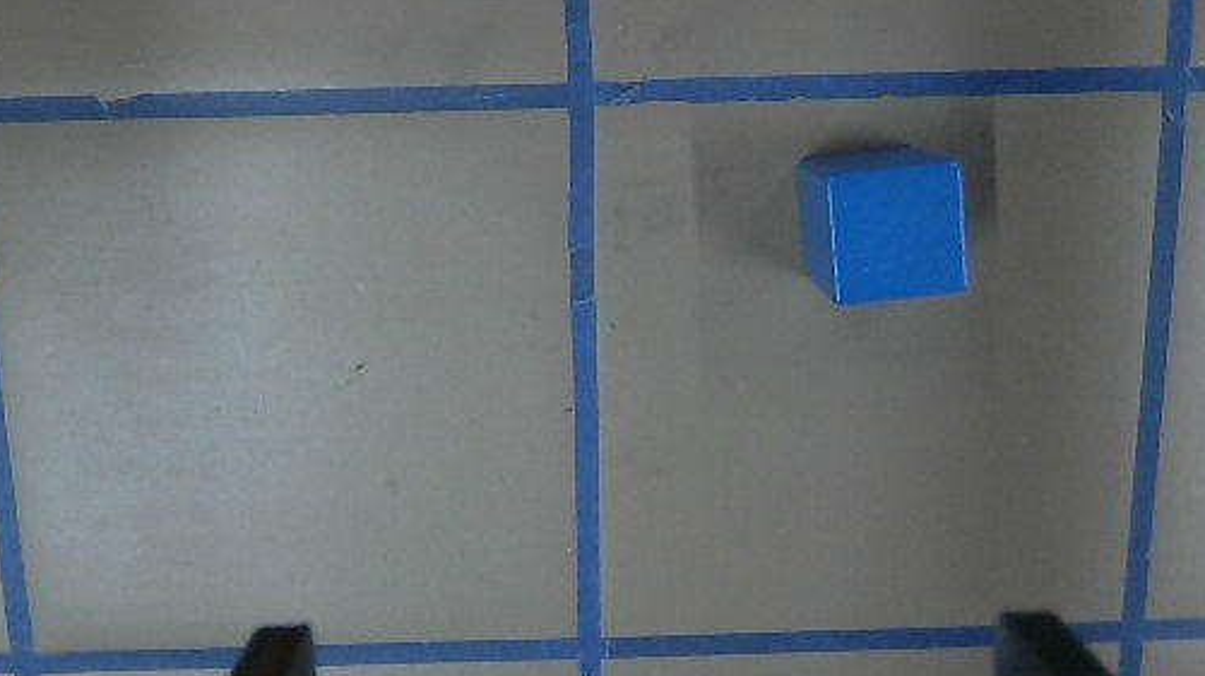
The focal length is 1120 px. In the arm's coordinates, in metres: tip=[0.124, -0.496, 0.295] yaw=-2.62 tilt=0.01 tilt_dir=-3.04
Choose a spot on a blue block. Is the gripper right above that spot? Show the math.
Blue block: at (883, 215)
Spot straight below the gripper: (589, 298)
Offset right in the picture ≈ 0.104 m
Offset up in the picture ≈ 0.037 m
Picture right, in the arm's axes = (cos(yaw), sin(yaw)) = (cos(-2.62), sin(-2.62)) = (-0.867, -0.498)
Picture up, in the arm's axes = (-sin(yaw), cos(yaw)) = (0.498, -0.867)
Move = offset right × picture right + offset up × picture up = 0.104 × (-0.867, -0.498) + 0.037 × (0.498, -0.867) = (-0.072, -0.084) m
Target = tip + move = (0.124, -0.496) + (-0.072, -0.084) = (0.052, -0.580) m
Length of the move = √((-0.072)² + (-0.084)²) = 0.111 m
Lined up (within 0.02 m)? 0.111 ≥ 0.02, so no
